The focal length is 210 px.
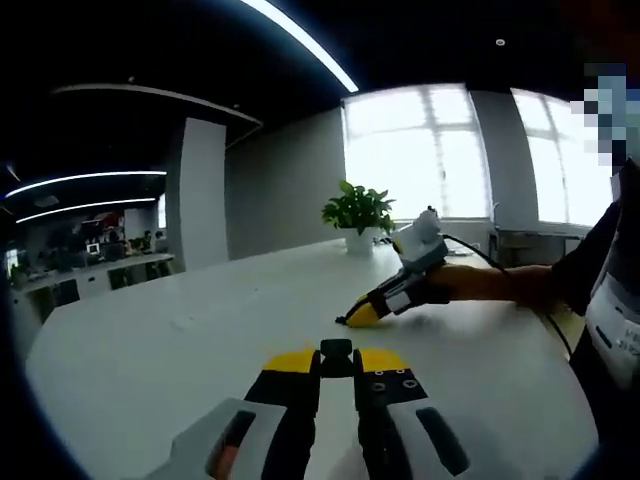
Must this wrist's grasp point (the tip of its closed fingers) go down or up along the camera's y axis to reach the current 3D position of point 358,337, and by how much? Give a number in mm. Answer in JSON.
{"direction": "down", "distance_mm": 71}

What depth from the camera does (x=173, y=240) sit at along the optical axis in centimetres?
223.3

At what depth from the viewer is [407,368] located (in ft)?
0.263

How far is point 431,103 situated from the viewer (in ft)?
6.126

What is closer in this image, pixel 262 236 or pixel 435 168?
pixel 435 168

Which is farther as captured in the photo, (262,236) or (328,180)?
(262,236)

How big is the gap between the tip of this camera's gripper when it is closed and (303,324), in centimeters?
22.1

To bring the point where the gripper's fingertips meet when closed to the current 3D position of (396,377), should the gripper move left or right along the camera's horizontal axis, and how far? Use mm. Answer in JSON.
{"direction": "right", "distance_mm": 31}

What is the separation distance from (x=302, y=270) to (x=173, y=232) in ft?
8.063

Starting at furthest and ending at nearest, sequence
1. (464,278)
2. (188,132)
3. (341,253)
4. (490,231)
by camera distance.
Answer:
(188,132) → (490,231) → (341,253) → (464,278)

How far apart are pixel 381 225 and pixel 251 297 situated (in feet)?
2.502

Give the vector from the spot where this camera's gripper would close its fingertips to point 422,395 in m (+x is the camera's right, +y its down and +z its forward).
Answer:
(0.037, 0.003, -0.065)

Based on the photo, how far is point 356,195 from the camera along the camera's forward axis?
3.400ft

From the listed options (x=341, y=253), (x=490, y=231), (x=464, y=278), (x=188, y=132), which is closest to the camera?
(x=464, y=278)

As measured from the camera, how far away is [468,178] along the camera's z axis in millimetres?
1896

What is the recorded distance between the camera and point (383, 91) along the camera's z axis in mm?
2067

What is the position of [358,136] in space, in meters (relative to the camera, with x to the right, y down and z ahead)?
(0.359, -1.408, 2.325)

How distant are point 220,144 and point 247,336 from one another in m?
3.146

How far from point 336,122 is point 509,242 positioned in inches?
94.49

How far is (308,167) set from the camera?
2.543m

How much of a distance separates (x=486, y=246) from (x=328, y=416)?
2460 millimetres

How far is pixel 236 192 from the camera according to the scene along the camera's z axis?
308.8 centimetres

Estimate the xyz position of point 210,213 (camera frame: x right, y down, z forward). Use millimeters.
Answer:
(-1596, -503, 2499)

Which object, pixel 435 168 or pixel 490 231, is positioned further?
pixel 435 168

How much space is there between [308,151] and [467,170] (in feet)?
6.433

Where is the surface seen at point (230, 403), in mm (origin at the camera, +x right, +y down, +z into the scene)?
(-35, 54, 54)

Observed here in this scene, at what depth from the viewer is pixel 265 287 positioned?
21.38 inches
